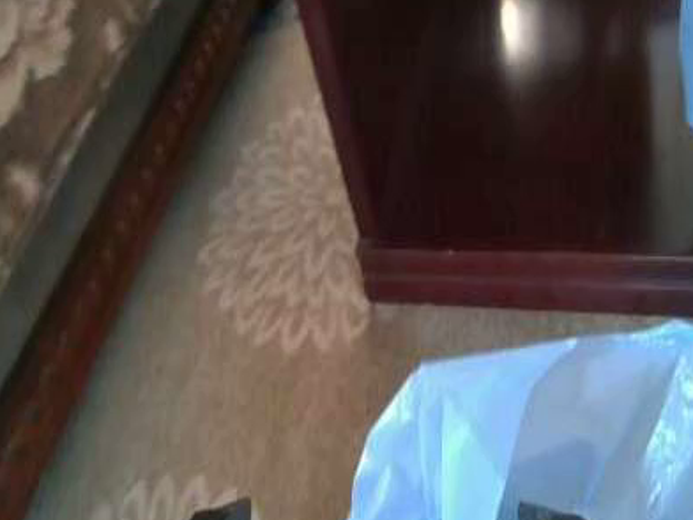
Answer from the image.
how far behind the point at (619, 198), depth-wise, is the point at (101, 126)?
18 cm
Please determine how far apart the point at (426, 177) and the point at (619, 198) are.
21 cm
How far into the scene is the point at (114, 457), counting from the camera?
76 cm
What depth does the camera see the point at (43, 458) at?
67 cm
If I'm looking through this camera, how far away is the point at (124, 188)?
82 cm
does the point at (216, 96) sit closer to the lens than the point at (426, 177) does
Yes or no?
no
what is distance between the point at (216, 96) and the point at (101, 126)
27 cm
